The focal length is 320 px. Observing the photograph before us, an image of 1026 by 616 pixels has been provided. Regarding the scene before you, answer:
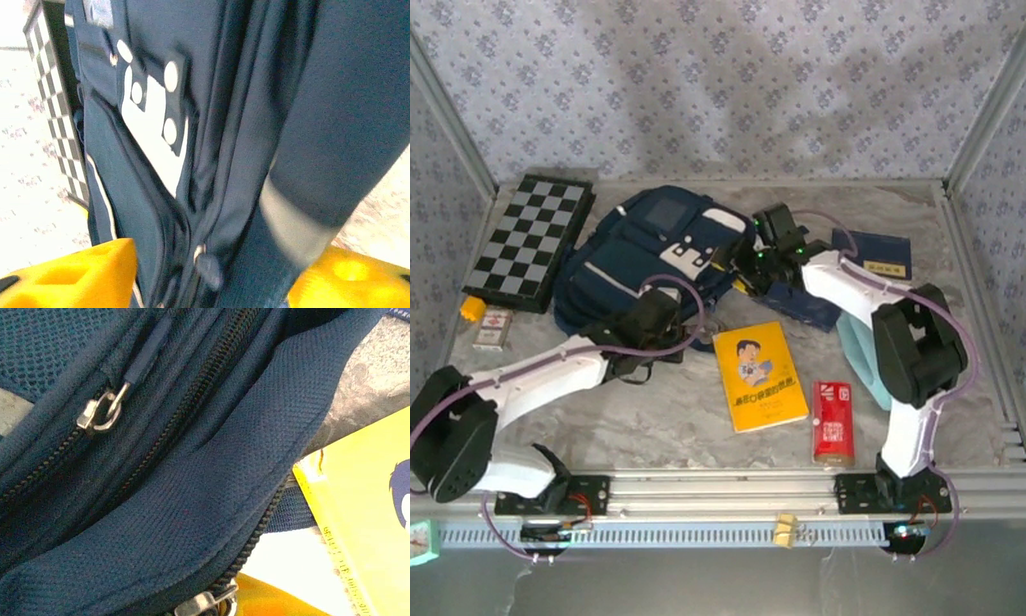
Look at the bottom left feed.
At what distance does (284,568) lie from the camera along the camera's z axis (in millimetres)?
172

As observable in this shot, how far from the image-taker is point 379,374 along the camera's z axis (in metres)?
0.206

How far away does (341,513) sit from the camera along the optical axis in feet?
0.593

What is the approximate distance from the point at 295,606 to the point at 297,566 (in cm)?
11.4

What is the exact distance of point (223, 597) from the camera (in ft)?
0.234

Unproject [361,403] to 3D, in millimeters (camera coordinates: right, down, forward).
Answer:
(99, -37, 199)

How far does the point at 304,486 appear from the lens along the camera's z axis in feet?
0.560

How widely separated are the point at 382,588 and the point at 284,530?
0.229ft

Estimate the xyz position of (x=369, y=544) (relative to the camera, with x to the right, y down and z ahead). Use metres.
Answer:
(0.096, 0.048, 0.183)

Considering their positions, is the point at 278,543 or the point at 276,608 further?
the point at 278,543

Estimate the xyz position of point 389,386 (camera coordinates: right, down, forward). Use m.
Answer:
(0.120, -0.049, 0.206)

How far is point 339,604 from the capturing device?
0.174m

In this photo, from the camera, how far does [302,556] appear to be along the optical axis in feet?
0.574

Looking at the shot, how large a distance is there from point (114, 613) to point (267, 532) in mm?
122

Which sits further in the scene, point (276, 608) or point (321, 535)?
point (321, 535)

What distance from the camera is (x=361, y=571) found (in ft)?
0.589

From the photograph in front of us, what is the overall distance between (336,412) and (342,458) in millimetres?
31

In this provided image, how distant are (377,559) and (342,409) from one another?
0.092 meters

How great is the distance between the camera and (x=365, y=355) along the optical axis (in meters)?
0.206

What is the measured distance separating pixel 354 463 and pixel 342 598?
0.077 meters
